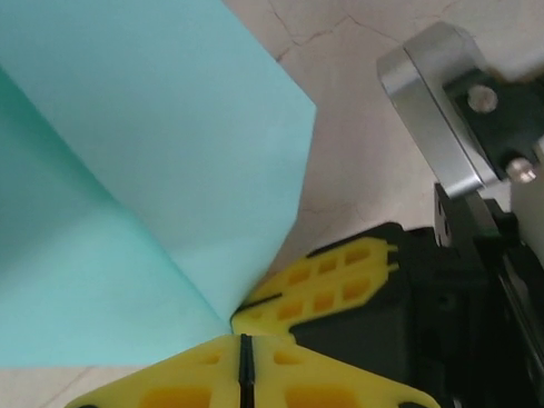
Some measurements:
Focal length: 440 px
Please tell me the depth of the surface at x=322, y=237 as seen from the camera. Answer in cm. Return JSON. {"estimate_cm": 20.3}
how far away is the surface at x=531, y=160 from the surface at x=374, y=143
Answer in cm. Return JSON. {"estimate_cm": 11.8}
What is the distance between the camera and the surface at x=5, y=180, in cm? Return JSON. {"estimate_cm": 9.7}
What distance separates the surface at x=322, y=237 from the surface at x=369, y=188, in cm? Return JSON. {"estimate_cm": 4.2}
Q: distance between the surface at x=367, y=0 and the surface at x=5, y=180, in cm? Return JSON. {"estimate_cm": 16.0}
